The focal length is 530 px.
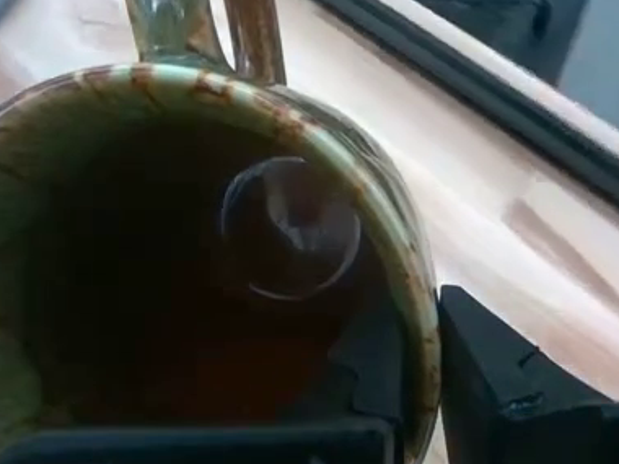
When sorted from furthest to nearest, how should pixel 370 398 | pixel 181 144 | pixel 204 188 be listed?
pixel 204 188
pixel 181 144
pixel 370 398

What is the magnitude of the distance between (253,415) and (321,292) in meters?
0.05

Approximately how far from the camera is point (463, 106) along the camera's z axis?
342 mm

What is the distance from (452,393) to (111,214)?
0.323ft

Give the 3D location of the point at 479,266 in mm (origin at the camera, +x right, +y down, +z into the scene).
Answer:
(102, 20, 309)

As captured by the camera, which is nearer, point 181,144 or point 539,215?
point 181,144

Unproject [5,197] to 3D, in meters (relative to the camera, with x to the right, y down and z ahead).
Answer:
(-0.059, -0.007, 0.109)

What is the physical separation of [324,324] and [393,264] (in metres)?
0.09

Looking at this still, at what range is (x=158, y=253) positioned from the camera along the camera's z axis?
158mm

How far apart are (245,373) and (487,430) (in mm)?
100

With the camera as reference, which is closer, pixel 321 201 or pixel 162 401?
pixel 162 401

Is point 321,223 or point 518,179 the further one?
point 518,179

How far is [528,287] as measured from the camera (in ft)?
0.98

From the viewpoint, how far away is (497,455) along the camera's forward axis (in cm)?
6.2

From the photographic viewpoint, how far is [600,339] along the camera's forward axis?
28.2 cm

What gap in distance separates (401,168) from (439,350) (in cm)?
26.3

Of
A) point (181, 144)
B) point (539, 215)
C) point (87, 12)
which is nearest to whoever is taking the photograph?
point (181, 144)

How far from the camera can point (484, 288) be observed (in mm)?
305

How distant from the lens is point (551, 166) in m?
0.32

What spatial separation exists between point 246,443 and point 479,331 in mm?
55

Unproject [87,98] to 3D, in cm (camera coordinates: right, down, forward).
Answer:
(-3.6, -2.2, 8.9)

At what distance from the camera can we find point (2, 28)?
459 millimetres

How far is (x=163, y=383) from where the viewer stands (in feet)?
0.49
